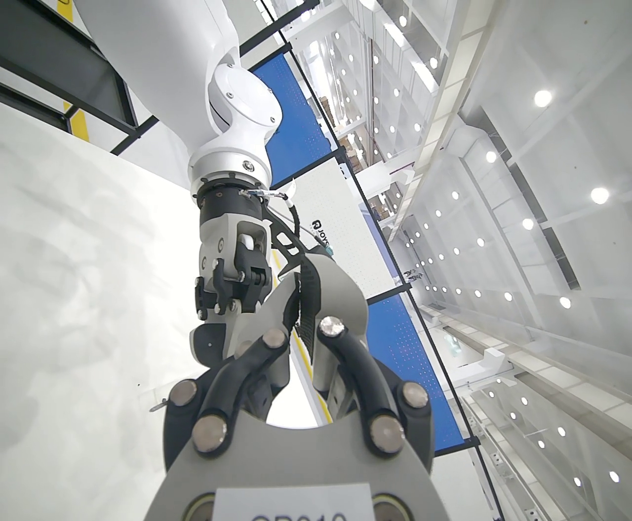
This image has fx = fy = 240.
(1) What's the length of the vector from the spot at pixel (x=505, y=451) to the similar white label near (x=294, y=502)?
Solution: 5.91 meters
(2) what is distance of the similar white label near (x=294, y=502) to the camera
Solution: 0.04 meters
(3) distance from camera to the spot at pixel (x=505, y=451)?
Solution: 3.65 meters
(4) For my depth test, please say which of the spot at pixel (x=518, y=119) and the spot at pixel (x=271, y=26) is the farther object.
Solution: The spot at pixel (x=518, y=119)
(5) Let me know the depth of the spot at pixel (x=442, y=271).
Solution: 4.87 meters
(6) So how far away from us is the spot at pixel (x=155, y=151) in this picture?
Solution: 1.44 meters
